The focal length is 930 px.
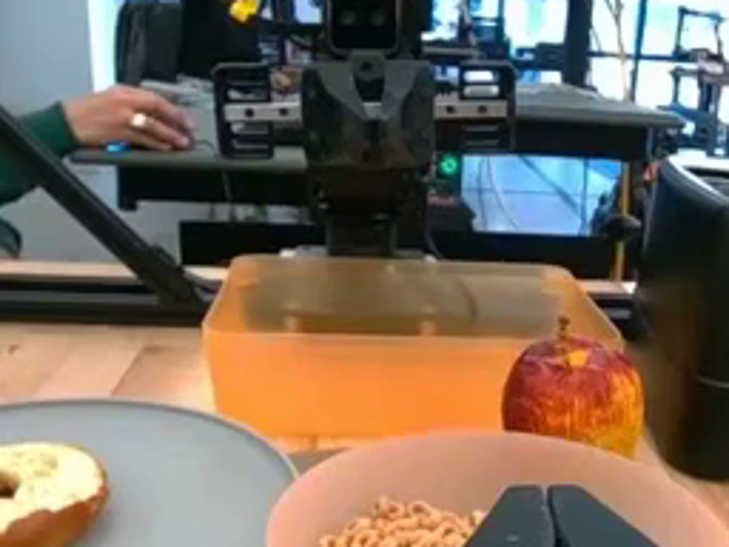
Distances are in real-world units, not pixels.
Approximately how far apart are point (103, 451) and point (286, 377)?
10.9cm

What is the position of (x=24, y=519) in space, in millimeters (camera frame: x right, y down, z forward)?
(-150, 110, 417)

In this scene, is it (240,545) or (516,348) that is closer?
(240,545)

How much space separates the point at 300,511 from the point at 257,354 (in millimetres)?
200

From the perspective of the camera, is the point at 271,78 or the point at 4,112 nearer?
the point at 271,78

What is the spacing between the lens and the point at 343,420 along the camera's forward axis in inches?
22.10

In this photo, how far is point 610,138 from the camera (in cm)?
120.2

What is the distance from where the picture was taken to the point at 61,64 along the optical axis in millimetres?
4619

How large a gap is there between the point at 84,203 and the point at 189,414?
0.24m

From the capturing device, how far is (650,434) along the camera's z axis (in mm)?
586

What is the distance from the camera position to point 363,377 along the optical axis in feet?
1.81

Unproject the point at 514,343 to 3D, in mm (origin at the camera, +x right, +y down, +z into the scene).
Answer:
(90, 42, 543)

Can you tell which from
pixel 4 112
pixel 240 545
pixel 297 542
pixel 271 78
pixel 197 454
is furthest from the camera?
pixel 4 112

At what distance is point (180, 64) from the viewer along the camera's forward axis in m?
3.22

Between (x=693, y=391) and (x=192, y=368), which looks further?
(x=192, y=368)

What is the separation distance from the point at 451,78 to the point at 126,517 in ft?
1.07

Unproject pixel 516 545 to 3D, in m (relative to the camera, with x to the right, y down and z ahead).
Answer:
(0.014, 0.025, 0.083)

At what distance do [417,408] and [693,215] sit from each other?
8.14 inches

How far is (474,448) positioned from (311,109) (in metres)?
0.25

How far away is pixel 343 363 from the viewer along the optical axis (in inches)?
21.57

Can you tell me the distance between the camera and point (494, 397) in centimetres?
55.4

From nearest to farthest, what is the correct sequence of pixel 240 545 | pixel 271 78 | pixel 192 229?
pixel 240 545
pixel 271 78
pixel 192 229

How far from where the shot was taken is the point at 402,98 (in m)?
0.55
